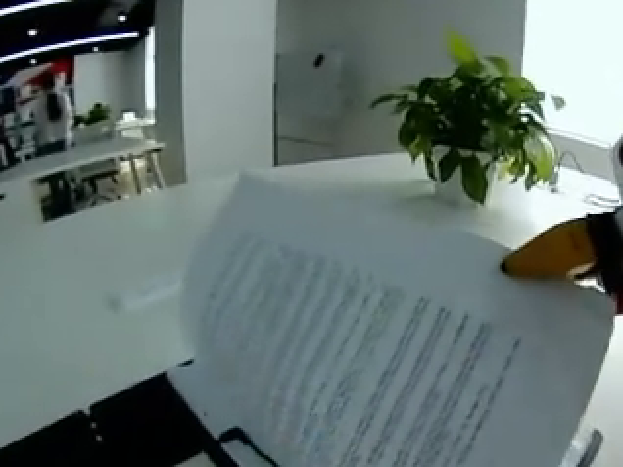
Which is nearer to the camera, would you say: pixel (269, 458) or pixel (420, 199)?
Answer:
pixel (269, 458)
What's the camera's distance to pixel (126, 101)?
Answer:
6497 millimetres
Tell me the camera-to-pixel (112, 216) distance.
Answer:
866 millimetres
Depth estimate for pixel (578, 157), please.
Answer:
1988 millimetres
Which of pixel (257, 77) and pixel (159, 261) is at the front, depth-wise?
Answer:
pixel (159, 261)
